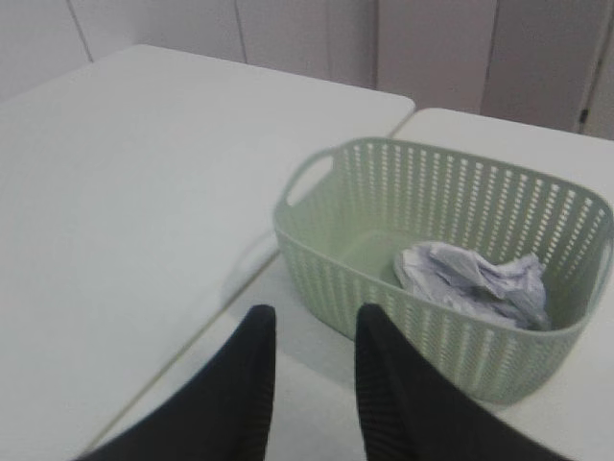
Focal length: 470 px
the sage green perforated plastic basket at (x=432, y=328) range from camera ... 0.275 m
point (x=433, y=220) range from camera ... 0.423 m
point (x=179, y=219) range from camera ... 0.494 m
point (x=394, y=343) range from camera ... 0.096 m
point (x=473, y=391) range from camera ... 0.305 m
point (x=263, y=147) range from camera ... 0.597 m
